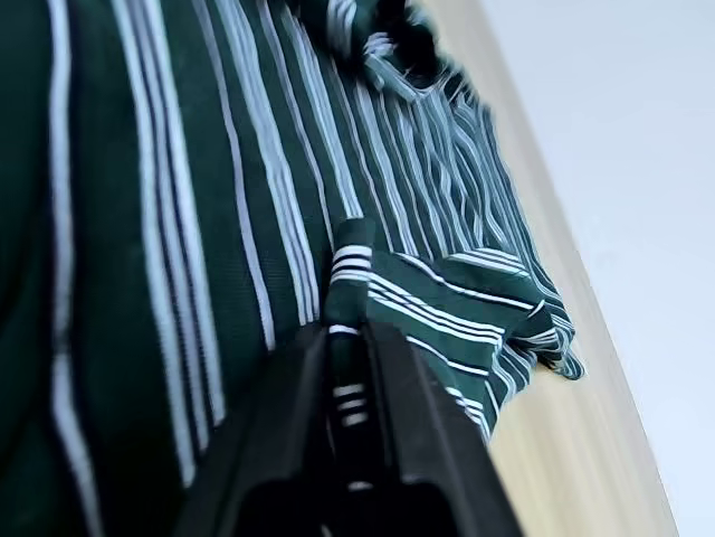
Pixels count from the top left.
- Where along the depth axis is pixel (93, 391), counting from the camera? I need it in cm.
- Approximately 6.5 centimeters
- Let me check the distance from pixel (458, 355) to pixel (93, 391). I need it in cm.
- Approximately 12.6 centimeters
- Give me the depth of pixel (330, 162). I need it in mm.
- Approximately 133 millimeters
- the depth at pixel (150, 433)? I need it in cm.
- Approximately 6.9 centimeters
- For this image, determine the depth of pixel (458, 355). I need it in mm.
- Approximately 148 millimeters
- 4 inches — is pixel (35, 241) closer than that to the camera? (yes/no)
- Yes
